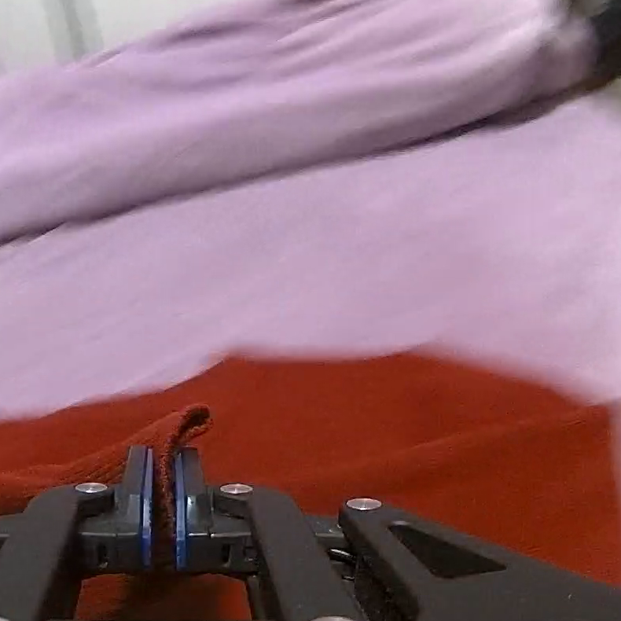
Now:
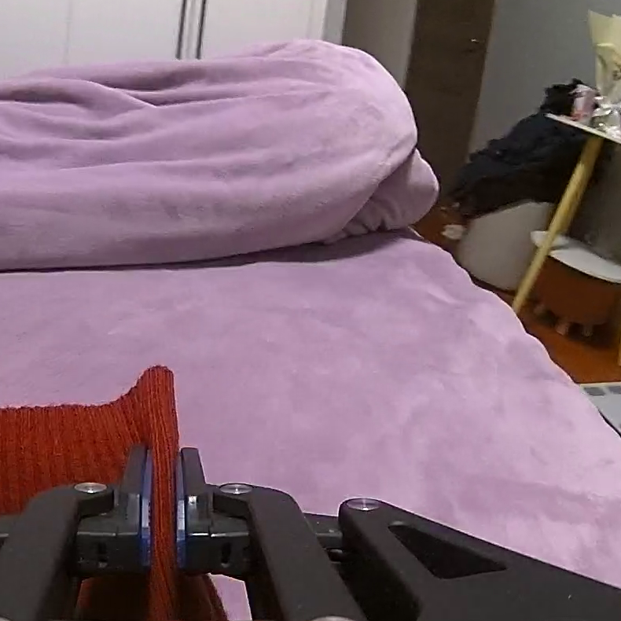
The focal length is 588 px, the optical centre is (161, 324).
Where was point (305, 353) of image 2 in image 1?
[526, 203]
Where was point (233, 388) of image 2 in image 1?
[481, 238]
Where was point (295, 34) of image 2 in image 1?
out of view
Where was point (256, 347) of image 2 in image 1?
[485, 204]
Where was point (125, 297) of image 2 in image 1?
[358, 185]
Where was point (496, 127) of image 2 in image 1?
out of view
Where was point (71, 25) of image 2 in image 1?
out of view
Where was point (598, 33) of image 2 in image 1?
out of view
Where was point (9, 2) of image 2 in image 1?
out of view
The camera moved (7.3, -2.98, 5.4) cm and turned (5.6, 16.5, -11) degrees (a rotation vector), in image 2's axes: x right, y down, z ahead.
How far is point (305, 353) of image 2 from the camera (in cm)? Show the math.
In image 1: (526, 203)
Lens distortion: too large to triangulate
Depth by eye ≈ 42.1 cm
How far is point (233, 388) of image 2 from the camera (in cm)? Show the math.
In image 1: (481, 238)
Lens distortion: too large to triangulate
Depth by eye ≈ 37.7 cm
